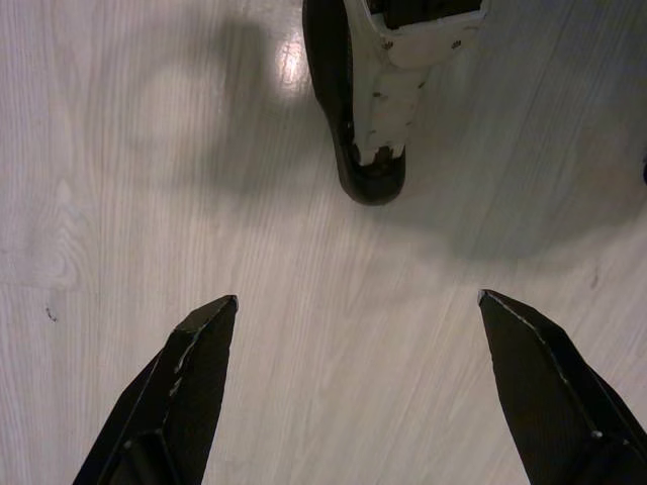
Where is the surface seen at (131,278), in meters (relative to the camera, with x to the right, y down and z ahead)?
(-0.215, 0.042, 0.461)

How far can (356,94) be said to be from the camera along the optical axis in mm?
299

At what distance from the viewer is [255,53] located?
1.219ft

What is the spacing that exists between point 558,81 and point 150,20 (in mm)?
382

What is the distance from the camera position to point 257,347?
1.686 feet

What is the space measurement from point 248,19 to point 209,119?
9.5 centimetres

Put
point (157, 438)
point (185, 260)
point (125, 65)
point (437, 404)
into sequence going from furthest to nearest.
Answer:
point (437, 404)
point (185, 260)
point (125, 65)
point (157, 438)

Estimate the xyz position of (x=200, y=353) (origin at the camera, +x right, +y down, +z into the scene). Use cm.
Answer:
(-2.5, 2.3, 8.5)

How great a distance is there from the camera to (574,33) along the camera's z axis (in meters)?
0.379

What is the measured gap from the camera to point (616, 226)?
468 millimetres

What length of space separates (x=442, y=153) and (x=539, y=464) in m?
0.375

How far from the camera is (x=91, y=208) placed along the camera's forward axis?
0.422 meters

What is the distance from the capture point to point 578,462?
70 millimetres

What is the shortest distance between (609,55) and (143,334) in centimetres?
57.9

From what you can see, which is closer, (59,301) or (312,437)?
(59,301)

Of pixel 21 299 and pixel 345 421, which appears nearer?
pixel 21 299

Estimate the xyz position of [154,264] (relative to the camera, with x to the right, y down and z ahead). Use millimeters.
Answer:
(-187, 26, 455)

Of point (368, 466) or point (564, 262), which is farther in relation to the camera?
point (368, 466)

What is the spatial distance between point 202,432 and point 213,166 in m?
0.358

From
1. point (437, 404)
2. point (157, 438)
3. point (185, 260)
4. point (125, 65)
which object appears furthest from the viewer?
point (437, 404)

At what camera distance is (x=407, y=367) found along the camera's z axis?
546 mm

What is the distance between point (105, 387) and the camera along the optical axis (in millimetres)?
525

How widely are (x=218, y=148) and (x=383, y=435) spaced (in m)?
0.467
